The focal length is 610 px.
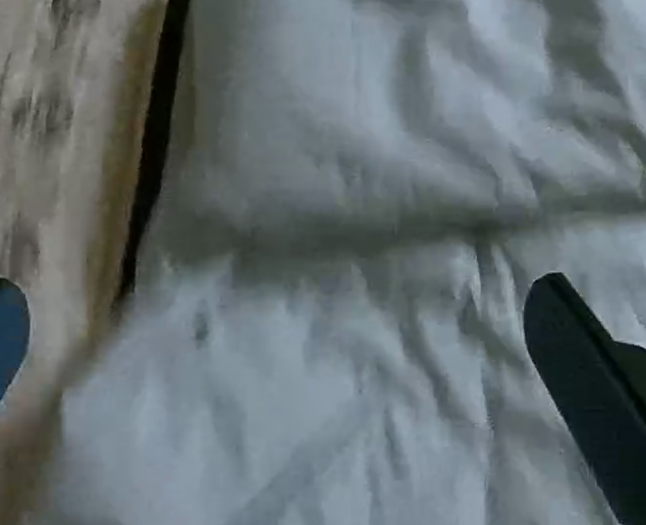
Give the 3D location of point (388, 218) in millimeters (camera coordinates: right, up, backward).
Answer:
(28, 19, -265)

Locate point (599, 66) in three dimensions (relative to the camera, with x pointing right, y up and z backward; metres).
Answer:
(0.132, 0.085, -0.255)

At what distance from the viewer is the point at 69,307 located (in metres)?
0.320

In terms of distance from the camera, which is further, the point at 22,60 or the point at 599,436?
the point at 22,60

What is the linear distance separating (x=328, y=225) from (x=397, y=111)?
2.32 inches

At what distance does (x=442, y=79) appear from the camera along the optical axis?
0.262m

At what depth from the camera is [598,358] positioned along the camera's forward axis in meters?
0.091

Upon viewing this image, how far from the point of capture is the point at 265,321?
279 mm

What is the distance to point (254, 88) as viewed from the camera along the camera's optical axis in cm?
28.3

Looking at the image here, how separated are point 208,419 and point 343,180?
0.397 feet

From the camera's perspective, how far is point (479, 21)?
0.890 feet

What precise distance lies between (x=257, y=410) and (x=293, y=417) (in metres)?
0.016

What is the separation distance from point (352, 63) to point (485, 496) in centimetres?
20.6

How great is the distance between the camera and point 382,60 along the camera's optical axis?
27.4 cm

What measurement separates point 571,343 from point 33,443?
289 mm

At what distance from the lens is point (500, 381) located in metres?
0.262

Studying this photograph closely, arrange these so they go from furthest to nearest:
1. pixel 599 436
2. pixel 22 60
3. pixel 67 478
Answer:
pixel 22 60, pixel 67 478, pixel 599 436

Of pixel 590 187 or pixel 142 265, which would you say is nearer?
pixel 590 187

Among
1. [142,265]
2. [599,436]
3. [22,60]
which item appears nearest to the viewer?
[599,436]

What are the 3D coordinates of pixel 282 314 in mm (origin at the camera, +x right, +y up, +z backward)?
(-18, -24, -279)

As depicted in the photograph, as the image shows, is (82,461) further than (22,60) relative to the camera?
No

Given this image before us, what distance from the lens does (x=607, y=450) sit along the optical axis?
86 millimetres

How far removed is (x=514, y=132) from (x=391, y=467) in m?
0.153
